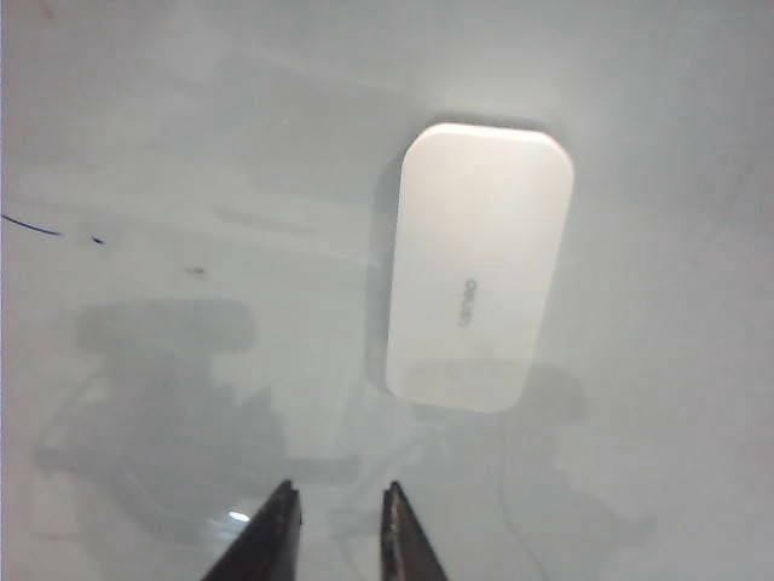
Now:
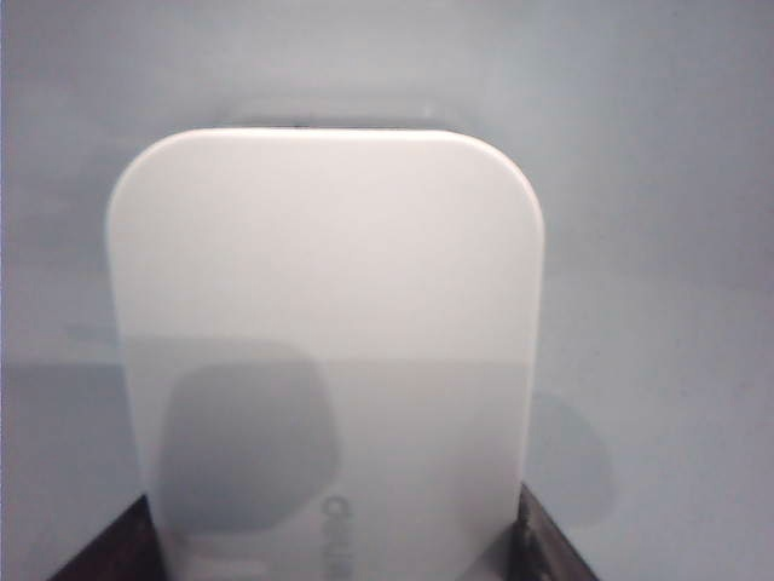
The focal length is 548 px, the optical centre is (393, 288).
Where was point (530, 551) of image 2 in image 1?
on the gripper
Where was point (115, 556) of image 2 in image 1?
on the gripper
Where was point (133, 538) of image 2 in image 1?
on the gripper
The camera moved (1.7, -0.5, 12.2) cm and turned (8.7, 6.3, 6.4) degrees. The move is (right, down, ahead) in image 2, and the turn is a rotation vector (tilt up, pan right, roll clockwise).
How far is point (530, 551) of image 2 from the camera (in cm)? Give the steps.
Same point in image 1: it moves with the camera, so can't triangulate
Estimated depth ~ 8.8 cm
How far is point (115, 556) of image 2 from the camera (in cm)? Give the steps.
Same point in image 1: it moves with the camera, so can't triangulate
Estimated depth ~ 7.9 cm
